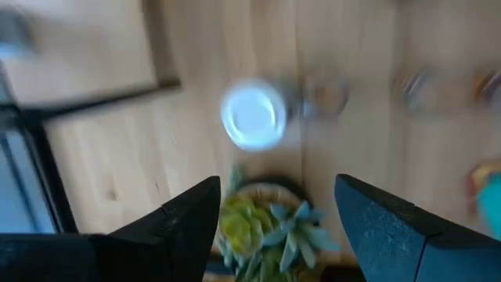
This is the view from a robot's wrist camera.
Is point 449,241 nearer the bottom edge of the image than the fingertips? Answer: yes
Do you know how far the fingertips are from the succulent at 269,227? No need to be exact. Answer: 13 centimeters
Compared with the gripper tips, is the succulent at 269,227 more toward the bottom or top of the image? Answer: bottom
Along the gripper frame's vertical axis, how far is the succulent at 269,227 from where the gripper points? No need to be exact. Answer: 9 centimeters down
